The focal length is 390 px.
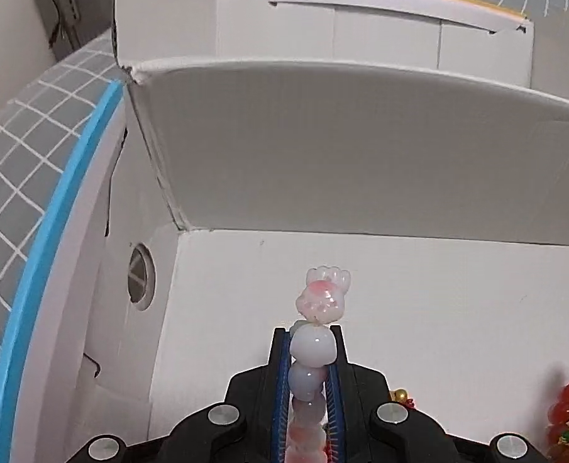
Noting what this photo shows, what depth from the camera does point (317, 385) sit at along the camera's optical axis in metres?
0.10

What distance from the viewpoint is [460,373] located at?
0.19 m

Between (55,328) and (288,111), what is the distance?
13.1 centimetres

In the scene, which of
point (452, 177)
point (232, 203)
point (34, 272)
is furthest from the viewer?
point (232, 203)

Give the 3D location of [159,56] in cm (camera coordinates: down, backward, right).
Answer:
(-9.4, -18.6, -6.8)

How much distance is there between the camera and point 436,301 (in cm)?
21.8

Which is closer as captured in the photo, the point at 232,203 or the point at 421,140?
the point at 421,140

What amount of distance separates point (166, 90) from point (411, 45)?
286 mm

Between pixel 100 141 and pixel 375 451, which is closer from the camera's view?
pixel 375 451

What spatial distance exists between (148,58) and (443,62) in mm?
302

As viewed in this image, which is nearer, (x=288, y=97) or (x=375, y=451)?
(x=375, y=451)

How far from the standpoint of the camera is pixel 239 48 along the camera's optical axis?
0.35 m

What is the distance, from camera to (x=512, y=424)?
17.0 cm

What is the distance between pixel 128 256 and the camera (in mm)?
172

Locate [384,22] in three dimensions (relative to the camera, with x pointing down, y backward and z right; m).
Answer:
(-0.210, -0.339, 0.097)

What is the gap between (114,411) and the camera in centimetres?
14.4

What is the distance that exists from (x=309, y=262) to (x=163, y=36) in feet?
0.53

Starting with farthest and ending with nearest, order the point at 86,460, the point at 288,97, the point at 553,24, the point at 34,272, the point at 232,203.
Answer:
the point at 553,24 > the point at 232,203 > the point at 288,97 > the point at 34,272 > the point at 86,460

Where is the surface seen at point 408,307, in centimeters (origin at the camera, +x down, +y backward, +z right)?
(4.4, -21.6, 7.3)

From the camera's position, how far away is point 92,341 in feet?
0.43

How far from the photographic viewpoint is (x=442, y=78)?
0.15 m

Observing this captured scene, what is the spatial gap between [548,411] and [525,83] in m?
0.34

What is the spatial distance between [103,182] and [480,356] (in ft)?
0.70
